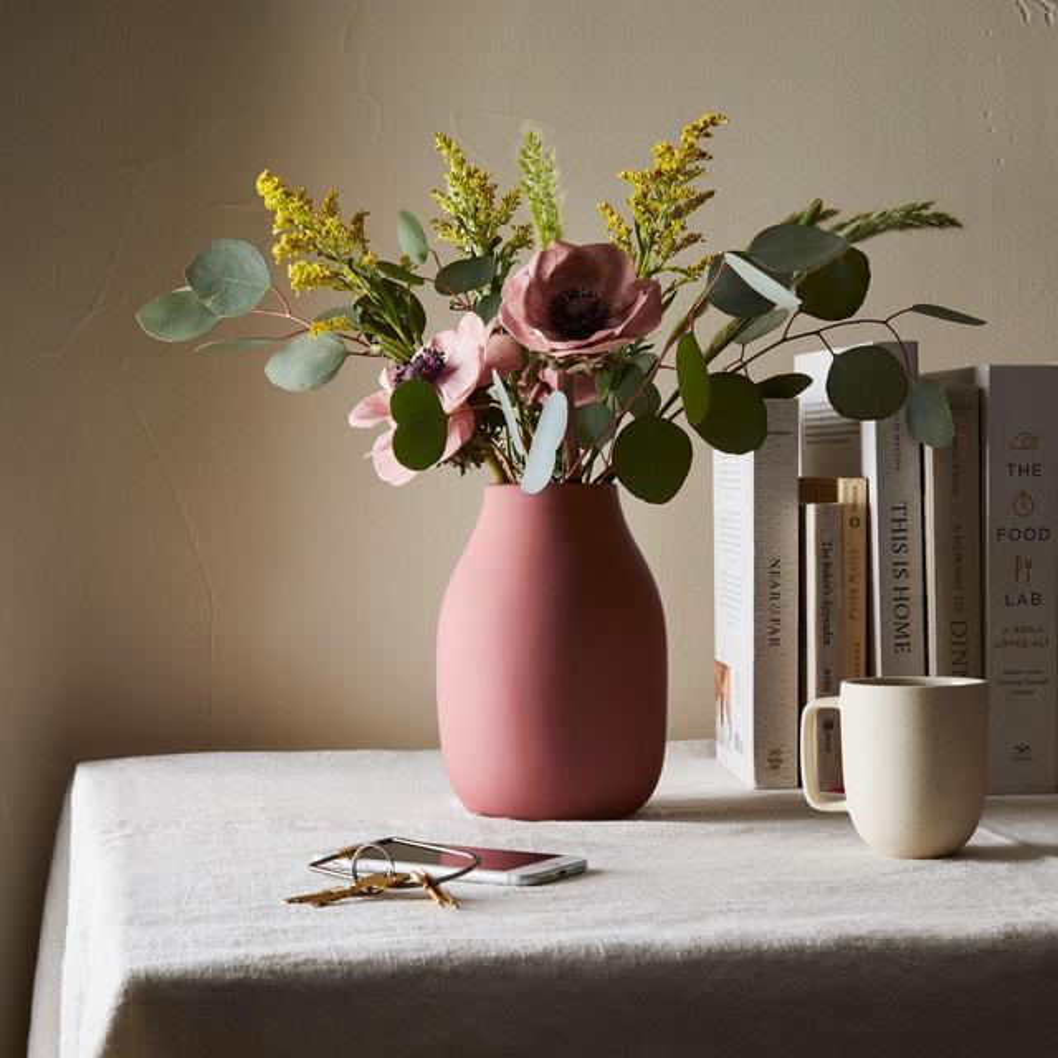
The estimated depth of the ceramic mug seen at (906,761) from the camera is 48in.
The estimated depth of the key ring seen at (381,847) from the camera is 48in.
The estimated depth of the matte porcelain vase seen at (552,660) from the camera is 52in.
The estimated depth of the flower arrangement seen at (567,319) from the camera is 51in.
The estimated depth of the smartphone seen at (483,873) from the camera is 46in.
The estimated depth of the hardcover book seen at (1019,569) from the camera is 57in.
